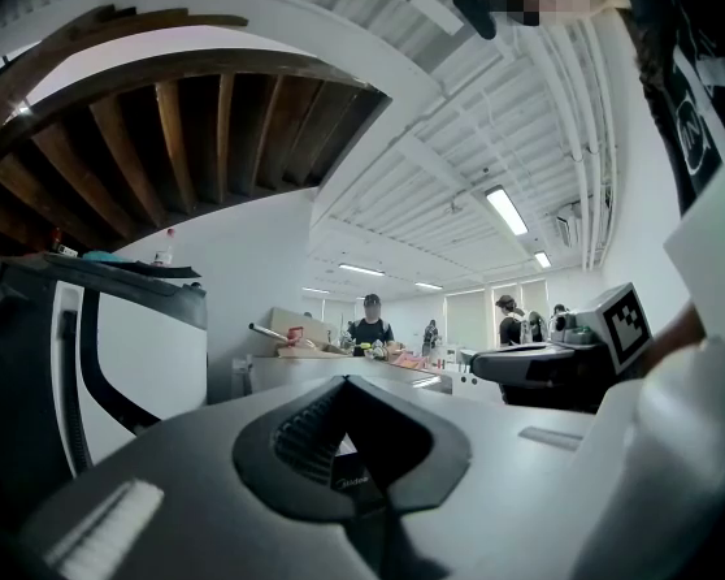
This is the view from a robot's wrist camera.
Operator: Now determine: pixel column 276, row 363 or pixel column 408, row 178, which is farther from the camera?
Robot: pixel column 408, row 178
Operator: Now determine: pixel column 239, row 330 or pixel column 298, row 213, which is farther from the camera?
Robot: pixel column 298, row 213
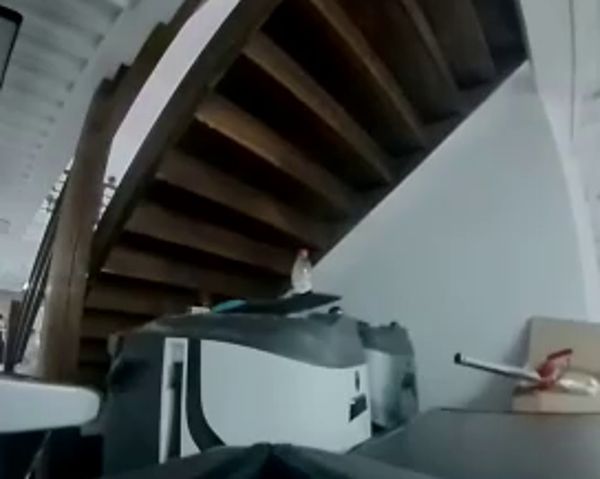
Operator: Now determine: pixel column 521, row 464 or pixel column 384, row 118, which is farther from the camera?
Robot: pixel column 384, row 118
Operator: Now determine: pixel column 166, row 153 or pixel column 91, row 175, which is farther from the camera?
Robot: pixel column 91, row 175
